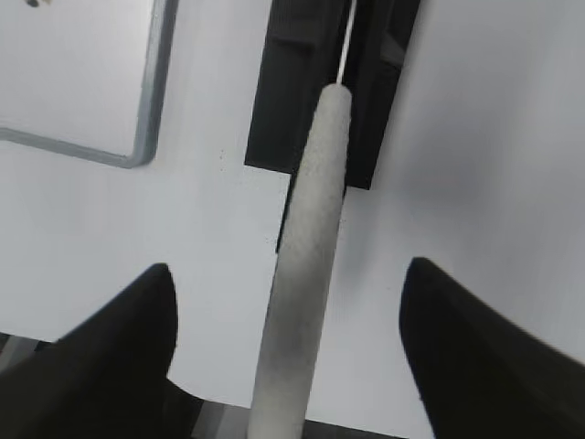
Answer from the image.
- How much distance separates the camera from the surface at (283, 380)?
A) 12 inches
B) 1 inch
C) 6 inches
D) 3 inches
- C
- What's the distance from my viewpoint to the surface at (152, 124)?
A) 11 inches
B) 21 inches
- A
- what is distance of the surface at (123, 322) to the camera
A) 20 inches
B) 6 inches
C) 3 inches
D) 11 inches
- C
- Given the surface at (289, 258) and the surface at (132, 137), return the one farther from the camera.
A) the surface at (289, 258)
B) the surface at (132, 137)
- B
- distance from camera to the surface at (376, 101)?
A) 6 inches
B) 10 inches
- B
- what is distance of the surface at (106, 117) to the camera
A) 4 inches
B) 7 inches
C) 11 inches
- C
- Checking: how far is the surface at (376, 101) from the surface at (152, 124)?
A) 9 inches
B) 5 inches
- B
